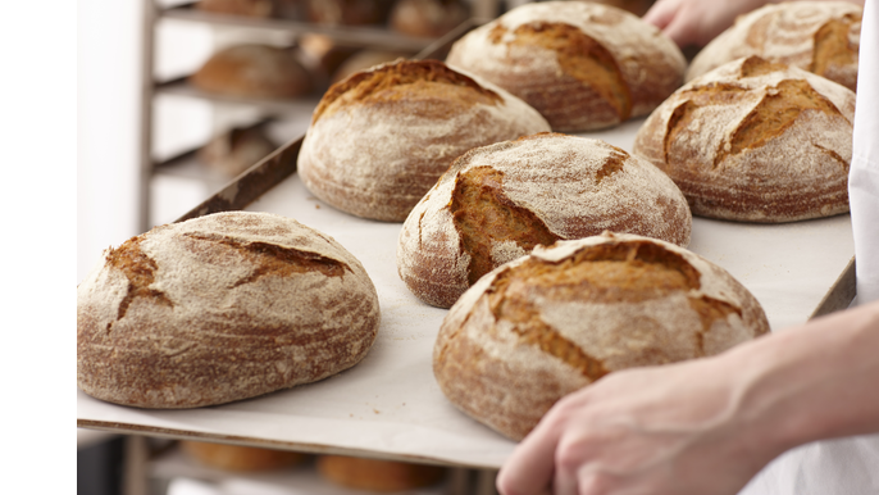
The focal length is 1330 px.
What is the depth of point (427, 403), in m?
0.93
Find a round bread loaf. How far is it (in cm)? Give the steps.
Pixel: (582, 323)
Opposite edges: (433, 364), (741, 285)
Size in the image = √((741 − 433)² + (364 − 285)²) = 318 px
Real size ≈ 21.0 cm
Depth = focal length × real size ÷ size in the image = 1330 × 21.0 ÷ 318 = 87.8 cm
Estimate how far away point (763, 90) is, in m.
1.23
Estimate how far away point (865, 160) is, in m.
1.02
